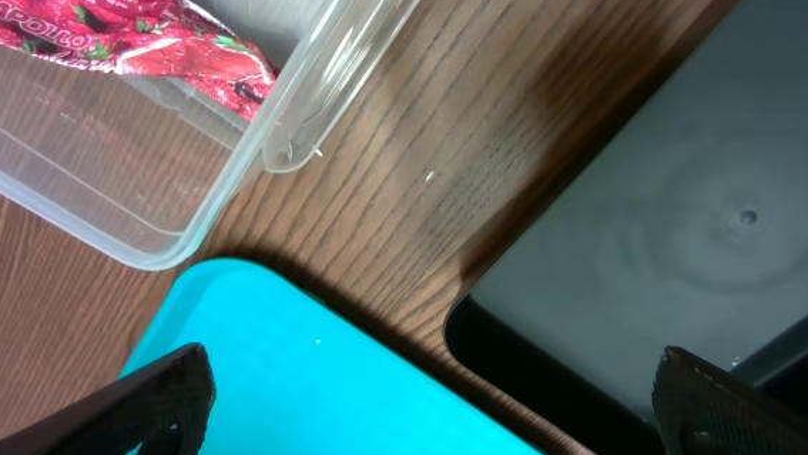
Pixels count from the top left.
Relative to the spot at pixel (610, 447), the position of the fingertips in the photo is higher.
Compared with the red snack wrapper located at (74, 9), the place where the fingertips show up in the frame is lower.
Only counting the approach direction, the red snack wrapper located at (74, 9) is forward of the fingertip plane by 13 centimetres.
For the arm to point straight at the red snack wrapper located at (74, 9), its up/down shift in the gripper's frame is 6 centimetres up.
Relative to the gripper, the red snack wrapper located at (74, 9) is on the left.
